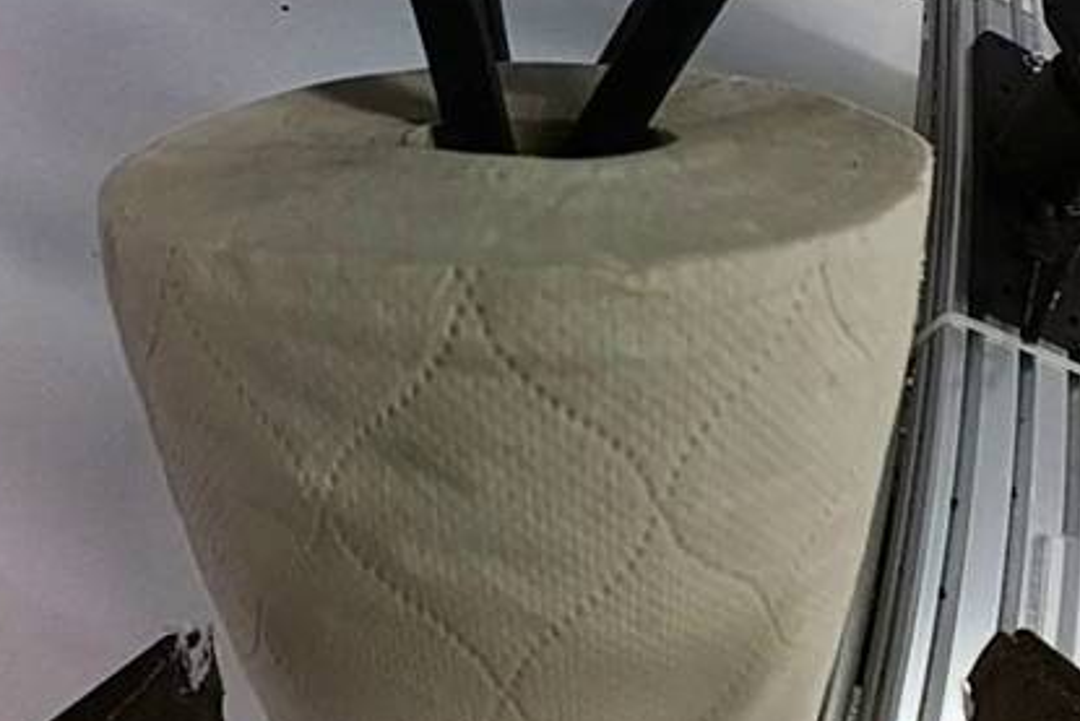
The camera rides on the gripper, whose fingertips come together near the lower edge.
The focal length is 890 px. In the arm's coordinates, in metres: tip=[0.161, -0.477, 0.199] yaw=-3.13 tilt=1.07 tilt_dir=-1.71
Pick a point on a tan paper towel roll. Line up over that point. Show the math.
Tan paper towel roll: pixel (524, 433)
Where the gripper would land: (579, 706)
Offset right in the picture ~ -0.014 m
Offset up in the picture ~ 0.024 m
Picture right, in the arm's axes = (cos(yaw), sin(yaw)) = (cos(-3.13), sin(-3.13)) = (-1.000, -0.012)
Picture up, in the arm's axes = (-sin(yaw), cos(yaw)) = (0.012, -1.000)
Move = offset right * picture right + offset up * picture up = -0.014 * (-1.000, -0.012) + 0.024 * (0.012, -1.000) = (0.014, -0.024) m
New position = tip + move = (0.161, -0.477) + (0.014, -0.024) = (0.175, -0.501) m
Length of the move = sqrt(0.014**2 + (-0.024)**2) = 0.028 m
Lined up before moving (within 0.02 m)? 0.028 >= 0.02, so no
